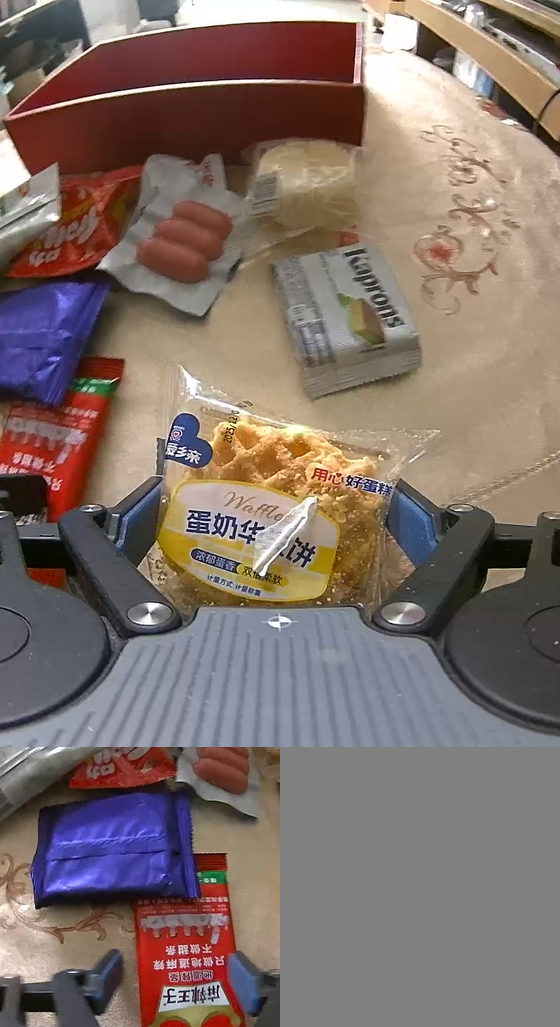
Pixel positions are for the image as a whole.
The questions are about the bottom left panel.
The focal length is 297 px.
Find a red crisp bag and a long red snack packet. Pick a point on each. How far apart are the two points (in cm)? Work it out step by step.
Red crisp bag: pixel (126, 759), depth ≈ 19.9 cm
Long red snack packet: pixel (186, 962), depth ≈ 15.6 cm
Gap across the image ≈ 14.0 cm
Depth gap = 19.9 - 15.6 = 4.3 cm
Total distance = √(gap across the image² + depth gap²) = √(14.0² + 4.3²) = 14.6 cm
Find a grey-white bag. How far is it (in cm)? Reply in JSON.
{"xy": [26, 763], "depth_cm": 16.7}
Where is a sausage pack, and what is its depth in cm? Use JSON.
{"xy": [222, 763], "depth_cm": 20.8}
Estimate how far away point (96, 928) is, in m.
0.167
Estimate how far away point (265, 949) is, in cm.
17.8
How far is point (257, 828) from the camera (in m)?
0.209
